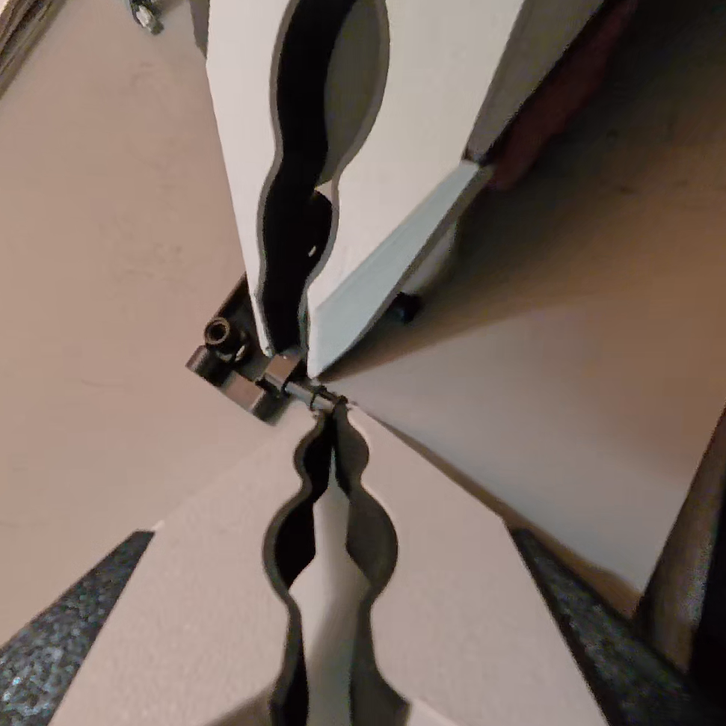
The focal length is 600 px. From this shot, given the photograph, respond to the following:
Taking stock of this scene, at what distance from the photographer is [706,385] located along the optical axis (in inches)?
5.31

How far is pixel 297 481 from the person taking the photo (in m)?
0.104

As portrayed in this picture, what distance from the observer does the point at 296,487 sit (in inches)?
4.03

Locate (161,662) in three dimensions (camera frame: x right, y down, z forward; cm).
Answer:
(-2.5, 3.7, 6.7)

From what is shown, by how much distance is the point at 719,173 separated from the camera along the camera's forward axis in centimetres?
15.4

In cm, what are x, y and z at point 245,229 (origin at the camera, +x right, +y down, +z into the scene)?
(-2.7, -2.8, 14.3)

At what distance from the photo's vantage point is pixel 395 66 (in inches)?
4.60

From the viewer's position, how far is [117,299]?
19.0 centimetres

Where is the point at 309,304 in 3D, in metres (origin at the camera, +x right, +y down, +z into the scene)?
(-0.013, -0.011, 0.139)

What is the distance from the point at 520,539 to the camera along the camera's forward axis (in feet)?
0.305

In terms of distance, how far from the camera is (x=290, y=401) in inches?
6.29

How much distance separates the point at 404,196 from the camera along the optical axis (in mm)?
122
